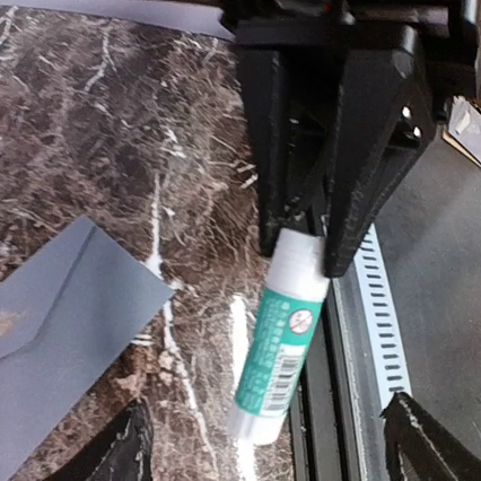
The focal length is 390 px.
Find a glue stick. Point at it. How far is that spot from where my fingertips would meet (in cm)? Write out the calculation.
Where the fingertips would meet: pixel (270, 417), depth ~ 9.2 cm
Glue stick: pixel (297, 283), depth ~ 13.7 cm
Ahead = object depth - fingertip depth = 13.7 - 9.2 = 4.5 cm
Right of the fingertips ~ 1.0 cm
Down from the fingertips ~ -2.8 cm
Total distance = sqrt(ahead**2 + right**2 + down**2) = sqrt(4.5**2 + 1.0**2 + (-2.8)**2) = 5.4 cm
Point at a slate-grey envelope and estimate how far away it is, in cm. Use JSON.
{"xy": [6, 374], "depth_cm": 21.9}
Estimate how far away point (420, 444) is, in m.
0.065
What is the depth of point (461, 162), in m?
0.609
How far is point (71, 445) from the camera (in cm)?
21.1
